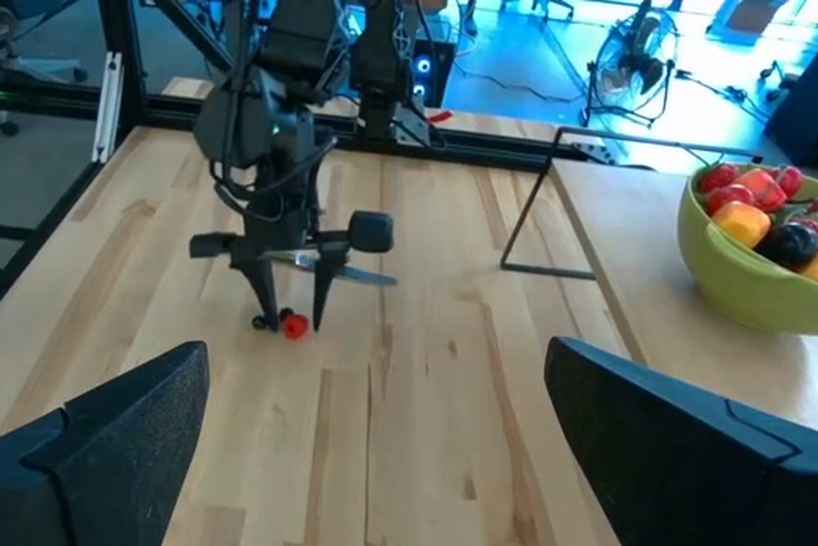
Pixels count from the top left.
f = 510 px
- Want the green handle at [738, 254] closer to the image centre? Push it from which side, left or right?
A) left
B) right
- B) right
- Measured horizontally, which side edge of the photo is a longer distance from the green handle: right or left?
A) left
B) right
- A) left
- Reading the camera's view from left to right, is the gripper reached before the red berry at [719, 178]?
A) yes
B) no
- A) yes
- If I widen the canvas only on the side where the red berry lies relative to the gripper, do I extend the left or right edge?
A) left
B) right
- B) right
